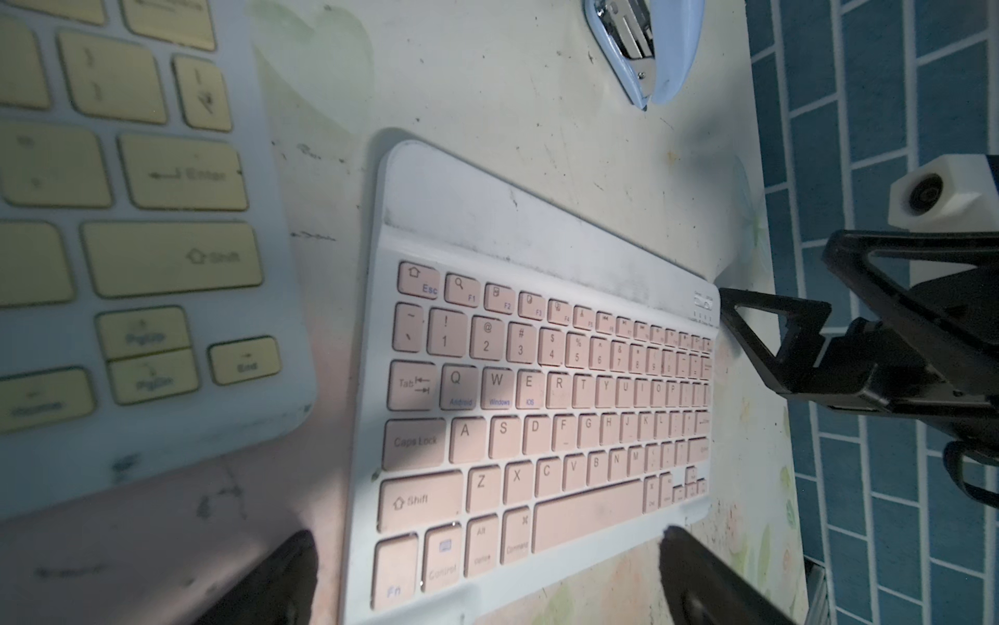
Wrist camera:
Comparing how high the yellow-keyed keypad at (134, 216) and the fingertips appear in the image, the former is higher.
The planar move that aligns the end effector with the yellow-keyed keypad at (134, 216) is 8 centimeters to the left and 8 centimeters up.
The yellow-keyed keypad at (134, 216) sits 7 centimeters from the camera.
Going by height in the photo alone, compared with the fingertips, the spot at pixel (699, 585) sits lower.
